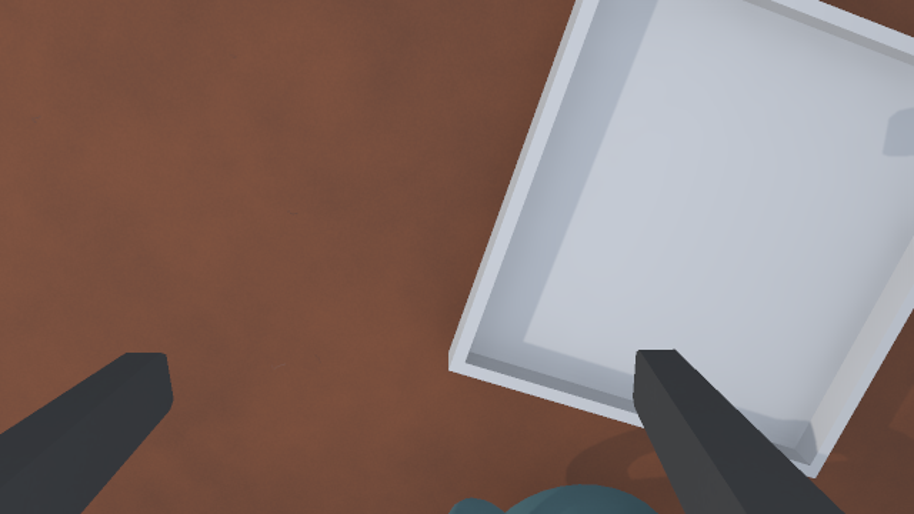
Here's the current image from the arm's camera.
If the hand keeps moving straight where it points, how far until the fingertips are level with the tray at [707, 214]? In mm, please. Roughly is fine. roughly 93 mm
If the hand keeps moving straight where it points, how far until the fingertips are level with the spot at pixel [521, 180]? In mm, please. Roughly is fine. roughly 81 mm
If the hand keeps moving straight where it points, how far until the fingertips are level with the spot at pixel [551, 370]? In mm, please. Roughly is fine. roughly 91 mm
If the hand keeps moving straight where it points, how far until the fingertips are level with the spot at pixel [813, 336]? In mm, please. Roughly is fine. roughly 95 mm
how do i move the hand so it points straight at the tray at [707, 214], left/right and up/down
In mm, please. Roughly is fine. 92 mm right / 11 mm up
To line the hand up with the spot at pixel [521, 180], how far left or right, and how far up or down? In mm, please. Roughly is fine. 29 mm right / 24 mm up
